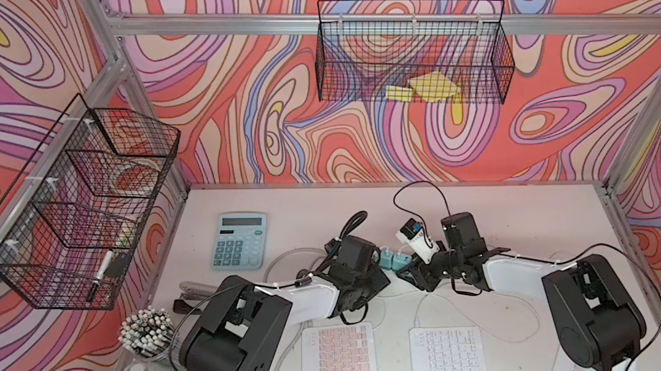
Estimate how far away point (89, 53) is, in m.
0.882
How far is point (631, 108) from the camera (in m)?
1.096
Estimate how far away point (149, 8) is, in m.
0.900
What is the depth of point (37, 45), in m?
0.748
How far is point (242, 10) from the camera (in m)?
0.912
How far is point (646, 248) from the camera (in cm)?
112.9
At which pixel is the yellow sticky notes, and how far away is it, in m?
(435, 85), 0.926 m
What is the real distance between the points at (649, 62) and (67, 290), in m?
1.275
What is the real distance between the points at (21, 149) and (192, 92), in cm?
41.4
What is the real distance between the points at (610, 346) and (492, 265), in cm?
23.0
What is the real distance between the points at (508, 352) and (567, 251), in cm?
32.5
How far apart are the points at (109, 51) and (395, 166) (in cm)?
70.3
